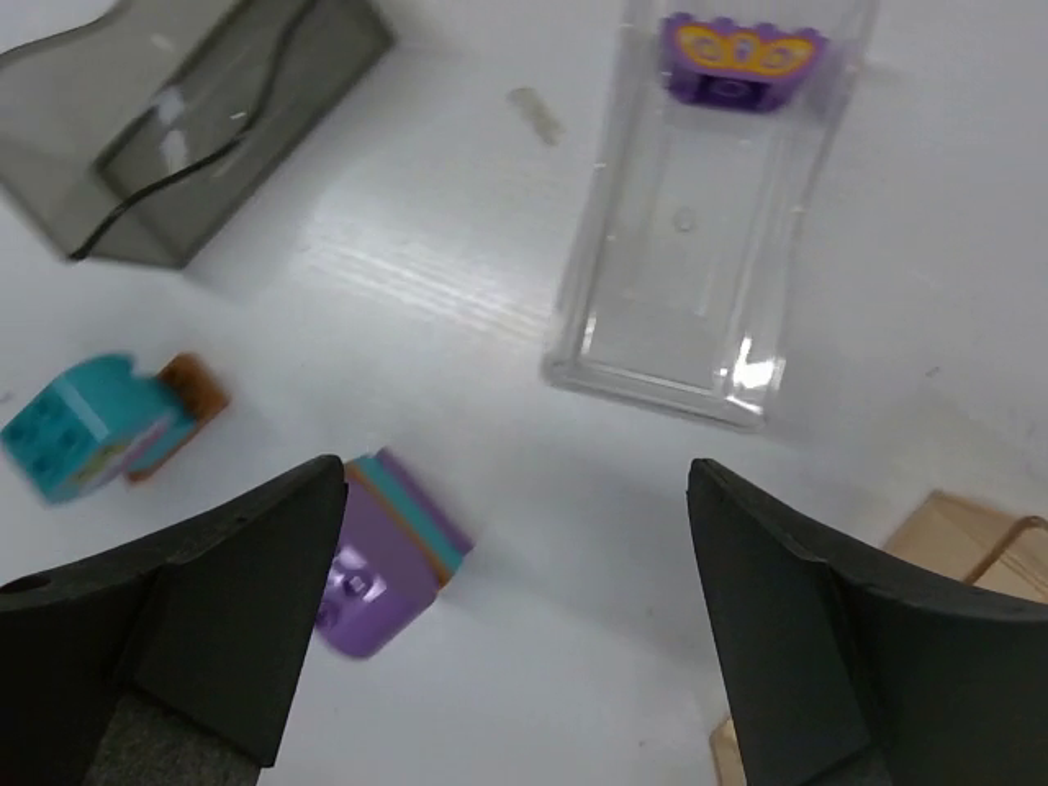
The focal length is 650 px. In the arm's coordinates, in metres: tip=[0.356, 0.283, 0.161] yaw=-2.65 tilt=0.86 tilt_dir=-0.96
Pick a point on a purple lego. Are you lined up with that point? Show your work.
Purple lego: pixel (722, 64)
Where the gripper would land if lowered vertically: (570, 426)
Offset right in the image ~ 0.062 m
Offset up in the image ~ 0.141 m
Image right, in the arm's axes = (cos(yaw), sin(yaw)) = (cos(-2.65), sin(-2.65)) = (-0.882, -0.472)
Image up, in the arm's axes = (-sin(yaw), cos(yaw)) = (0.472, -0.882)
Move = offset right * image right + offset up * image up = 0.062 * (-0.882, -0.472) + 0.141 * (0.472, -0.882) = (0.012, -0.154) m
New position = tip + move = (0.356, 0.283) + (0.012, -0.154) = (0.368, 0.129) m
Length of the move = sqrt(0.012**2 + (-0.154)**2) = 0.154 m
Lined up (within 0.02 m)? 0.154 >= 0.02, so no
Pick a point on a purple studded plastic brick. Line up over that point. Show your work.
Purple studded plastic brick: pixel (380, 588)
Where the gripper would land if lowered vertically: (570, 426)
Offset right in the image ~ -0.056 m
Offset up in the image ~ -0.049 m
Image right, in the arm's axes = (cos(yaw), sin(yaw)) = (cos(-2.65), sin(-2.65)) = (-0.882, -0.472)
Image up, in the arm's axes = (-sin(yaw), cos(yaw)) = (0.472, -0.882)
Move = offset right * image right + offset up * image up = -0.056 * (-0.882, -0.472) + (-0.049) * (0.472, -0.882) = (0.026, 0.070) m
New position = tip + move = (0.356, 0.283) + (0.026, 0.070) = (0.382, 0.353) m
Length of the move = sqrt(0.026**2 + 0.070**2) = 0.075 m
Lined up before the move (within 0.02 m)? 0.075 >= 0.02, so no
